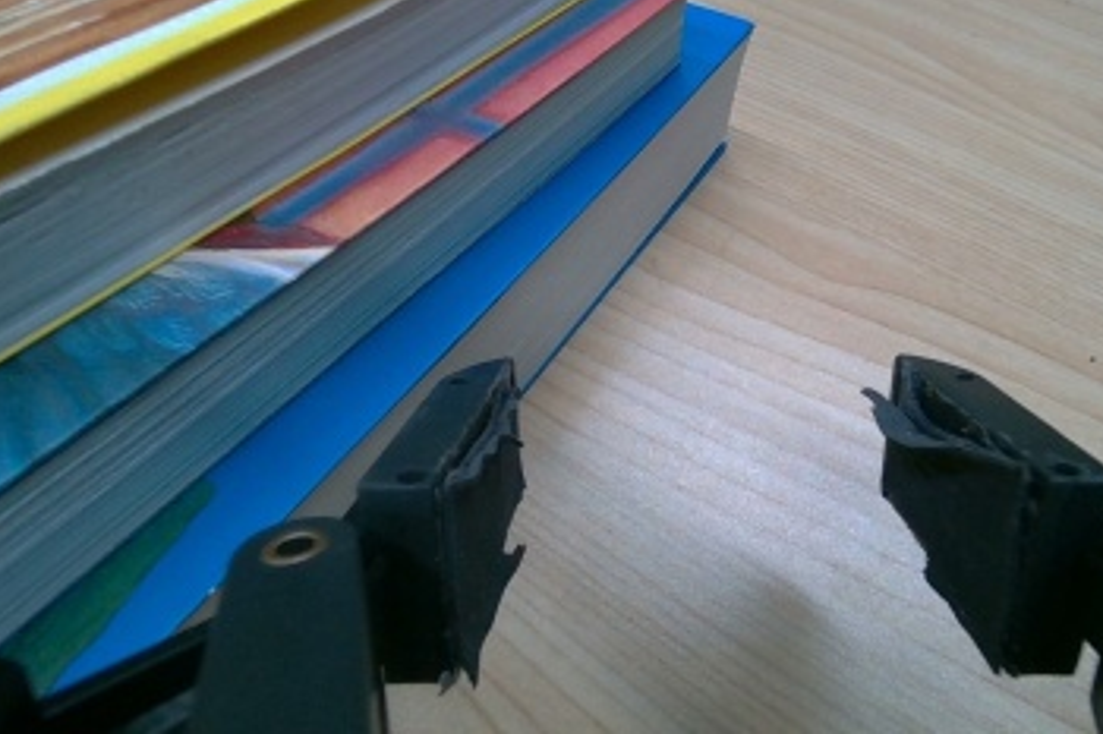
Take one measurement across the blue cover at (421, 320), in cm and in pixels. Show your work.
Real span: about 16.4 cm
Endpoints: (59, 683), (726, 17)
Span in the image = sqrt((726 - 59)^2 + (683 - 17)^2) = 943 px
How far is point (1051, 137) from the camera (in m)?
0.204
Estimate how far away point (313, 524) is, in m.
0.065
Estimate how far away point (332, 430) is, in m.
0.097
